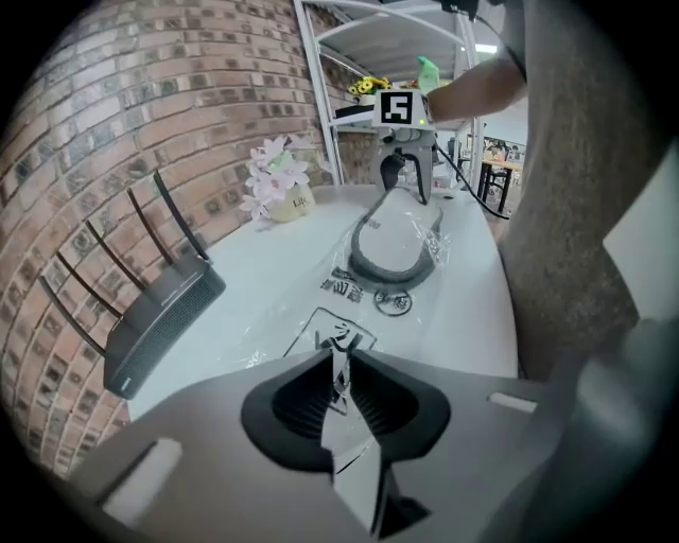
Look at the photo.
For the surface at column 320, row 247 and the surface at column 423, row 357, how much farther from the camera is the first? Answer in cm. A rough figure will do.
15 cm

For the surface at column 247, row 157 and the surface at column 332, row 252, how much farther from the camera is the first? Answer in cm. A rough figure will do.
14 cm

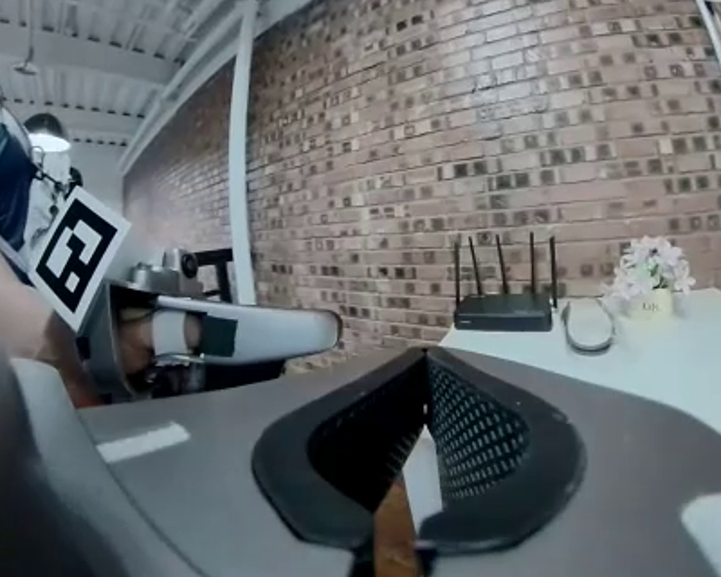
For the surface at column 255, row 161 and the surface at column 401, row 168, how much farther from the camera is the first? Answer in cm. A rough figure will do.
56 cm

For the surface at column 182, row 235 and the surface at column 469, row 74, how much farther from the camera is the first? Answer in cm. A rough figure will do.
170 cm

